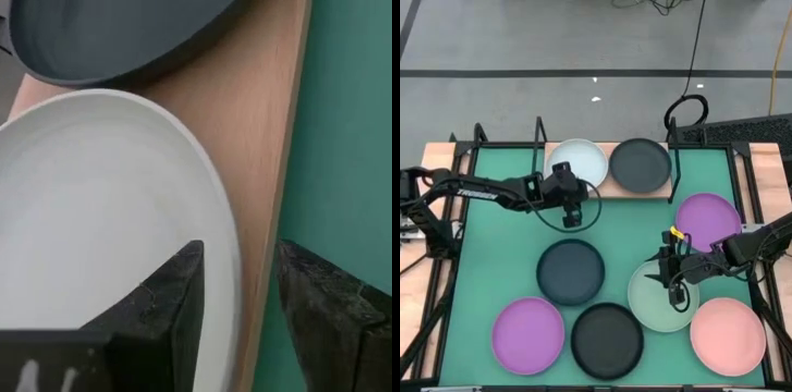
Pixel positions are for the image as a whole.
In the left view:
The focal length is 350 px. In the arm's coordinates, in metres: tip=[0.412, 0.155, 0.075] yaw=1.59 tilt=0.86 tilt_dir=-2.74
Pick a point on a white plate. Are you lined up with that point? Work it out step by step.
White plate: at (57, 218)
Where the gripper would land if lowered straight down: (269, 279)
Error right in the image ≈ -0.117 m
Error up in the image ≈ 0.043 m
Image right, in the arm's axes = (cos(yaw), sin(yaw)) = (cos(1.59), sin(1.59)) = (-0.019, 1.000)
Image up, in the arm's axes = (-sin(yaw), cos(yaw)) = (-1.000, -0.019)
Move = error right × image right + error up × image up = -0.117 × (-0.019, 1.000) + 0.043 × (-1.000, -0.019) = (-0.041, -0.118) m
New position = tip + move = (0.412, 0.155) + (-0.041, -0.118) = (0.371, 0.037) m
Distance to move = √((-0.041)² + (-0.118)²) = 0.125 m
Lined up (within 0.02 m)? 0.125 ≥ 0.02, so no
